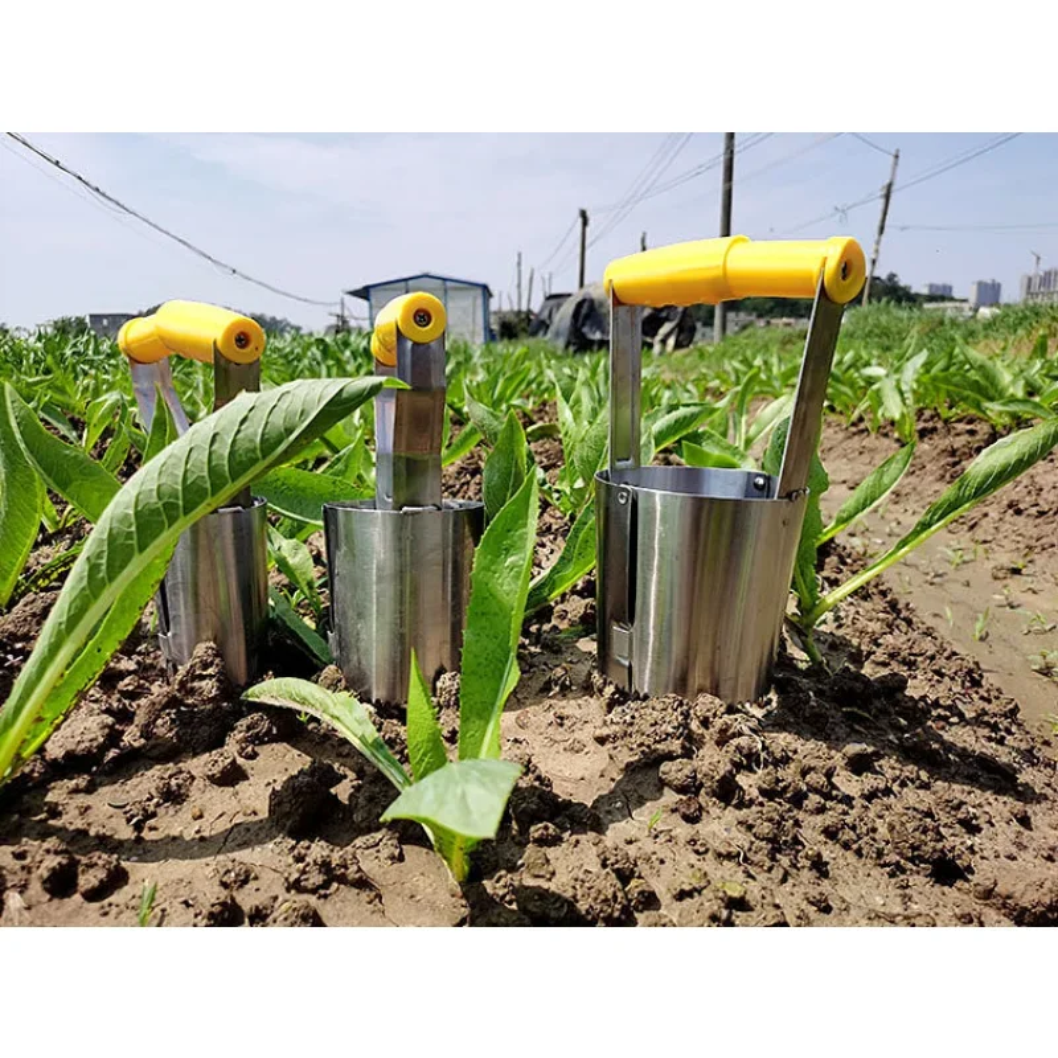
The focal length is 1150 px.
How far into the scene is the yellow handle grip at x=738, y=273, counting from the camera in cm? 49.1 cm
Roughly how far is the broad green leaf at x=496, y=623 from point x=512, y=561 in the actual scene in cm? 2.6 cm
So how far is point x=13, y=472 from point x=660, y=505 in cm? 30.4 cm
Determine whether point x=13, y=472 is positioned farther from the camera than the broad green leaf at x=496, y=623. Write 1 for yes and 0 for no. 1
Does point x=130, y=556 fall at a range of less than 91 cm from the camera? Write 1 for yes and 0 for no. 1
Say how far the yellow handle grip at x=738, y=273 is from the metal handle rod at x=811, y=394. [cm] 6.1 cm
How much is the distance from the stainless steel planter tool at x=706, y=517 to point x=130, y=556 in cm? 24.3 cm
